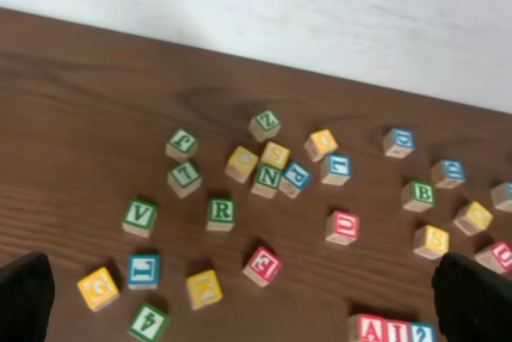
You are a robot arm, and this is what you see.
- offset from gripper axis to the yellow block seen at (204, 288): 0.04 meters left, then 0.25 meters down
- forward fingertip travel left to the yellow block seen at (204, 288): 0.23 meters
